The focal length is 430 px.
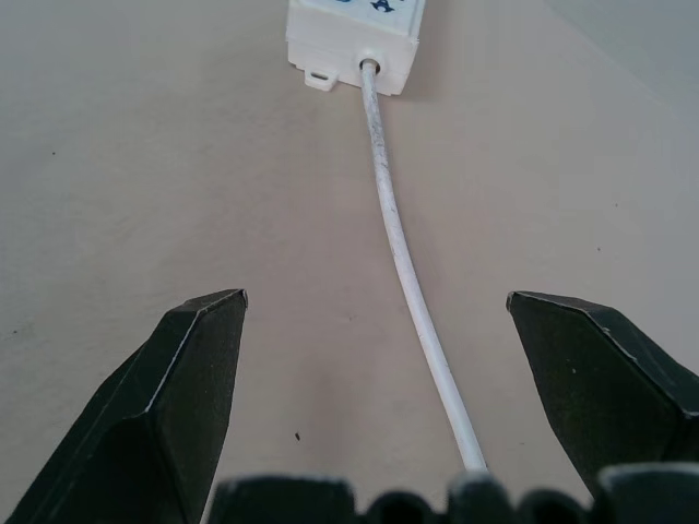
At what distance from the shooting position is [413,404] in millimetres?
140

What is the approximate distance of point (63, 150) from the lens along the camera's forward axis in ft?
0.51

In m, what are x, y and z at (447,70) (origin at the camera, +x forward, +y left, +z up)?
(0.212, -0.051, 0.095)

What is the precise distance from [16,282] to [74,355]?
3.1 cm

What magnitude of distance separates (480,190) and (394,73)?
0.206 ft

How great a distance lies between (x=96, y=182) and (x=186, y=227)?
0.118 feet

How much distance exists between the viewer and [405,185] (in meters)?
0.17

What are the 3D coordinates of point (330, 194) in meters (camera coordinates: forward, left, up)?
(0.171, 0.005, 0.026)

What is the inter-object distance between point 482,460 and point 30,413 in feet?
0.43

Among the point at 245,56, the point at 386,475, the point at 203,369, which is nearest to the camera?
the point at 203,369

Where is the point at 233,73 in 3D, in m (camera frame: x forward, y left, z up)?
(0.185, 0.048, 0.081)

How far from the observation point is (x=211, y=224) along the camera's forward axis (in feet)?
0.50

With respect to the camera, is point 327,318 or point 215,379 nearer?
point 215,379

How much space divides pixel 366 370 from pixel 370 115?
10.3 centimetres

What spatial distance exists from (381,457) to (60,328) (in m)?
0.10

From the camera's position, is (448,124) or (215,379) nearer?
(215,379)

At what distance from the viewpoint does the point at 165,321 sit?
0.240 ft

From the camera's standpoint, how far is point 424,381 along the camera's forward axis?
5.67 inches

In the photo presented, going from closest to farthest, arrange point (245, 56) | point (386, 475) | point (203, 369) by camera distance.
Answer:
point (203, 369)
point (386, 475)
point (245, 56)

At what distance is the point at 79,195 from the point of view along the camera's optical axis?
0.15 metres

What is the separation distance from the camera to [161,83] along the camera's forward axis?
175mm

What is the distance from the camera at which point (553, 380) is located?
84 mm
